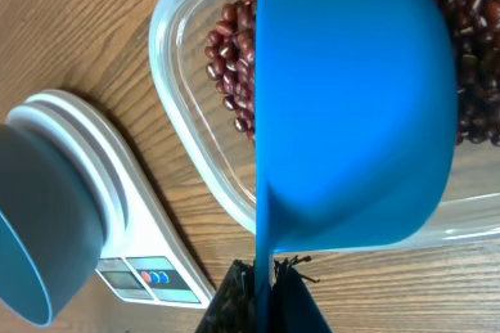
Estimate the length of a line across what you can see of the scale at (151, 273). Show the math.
True size ≈ 21.6 cm
Edge pixels: (41, 91), (170, 305)
Apparent size = √((170 − 41)² + (305 − 91)²) = 250 px
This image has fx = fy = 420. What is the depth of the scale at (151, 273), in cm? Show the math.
Distance from the camera = focal length × true size / apparent size = 420 × 21.6 / 250 = 36.3 cm
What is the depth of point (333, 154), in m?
0.10
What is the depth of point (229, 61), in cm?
17.6
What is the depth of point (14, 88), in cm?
39.9
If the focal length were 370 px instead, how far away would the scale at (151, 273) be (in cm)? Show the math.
Distance from the camera = focal length × true size / apparent size = 370 × 21.6 / 250 = 32.0 cm
